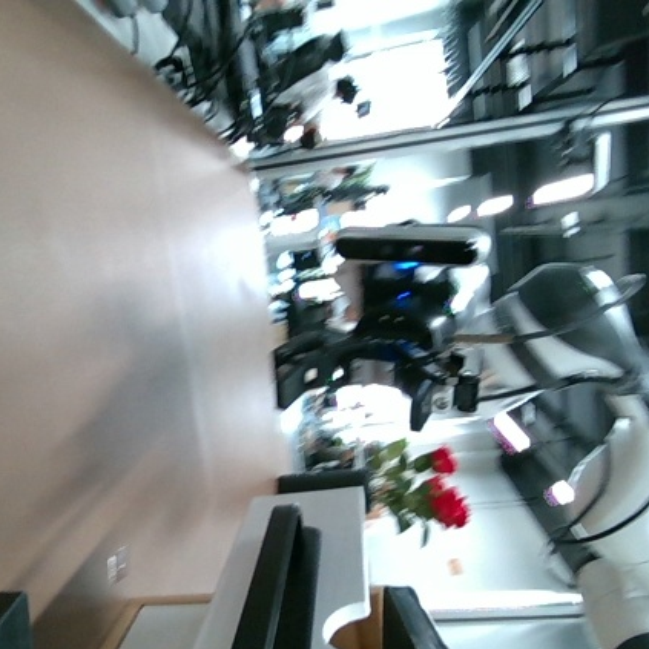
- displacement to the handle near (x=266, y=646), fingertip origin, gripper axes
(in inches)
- Approximately 0.7 in to the right, 2.1 in down and 2.7 in forward.
